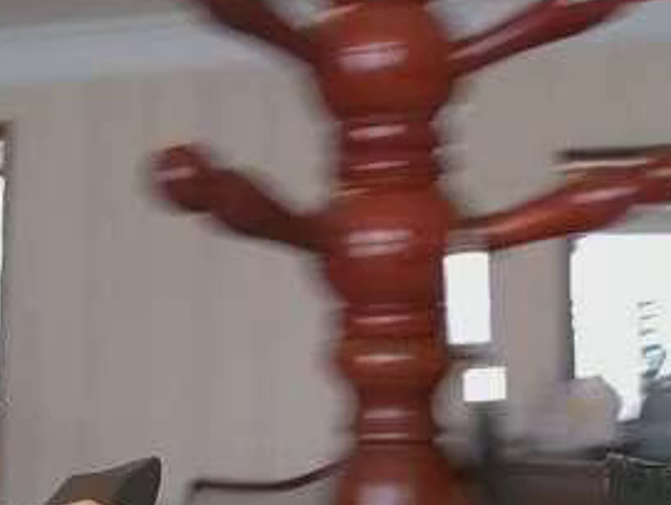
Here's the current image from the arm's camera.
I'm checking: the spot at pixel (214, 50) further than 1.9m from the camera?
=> yes
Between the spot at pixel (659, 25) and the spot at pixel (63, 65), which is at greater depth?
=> the spot at pixel (63, 65)
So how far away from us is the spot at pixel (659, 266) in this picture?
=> 3.36m
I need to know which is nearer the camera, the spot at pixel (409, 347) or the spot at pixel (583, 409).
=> the spot at pixel (409, 347)
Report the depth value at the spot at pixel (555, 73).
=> 3.57m
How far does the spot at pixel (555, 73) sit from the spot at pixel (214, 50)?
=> 1.38m
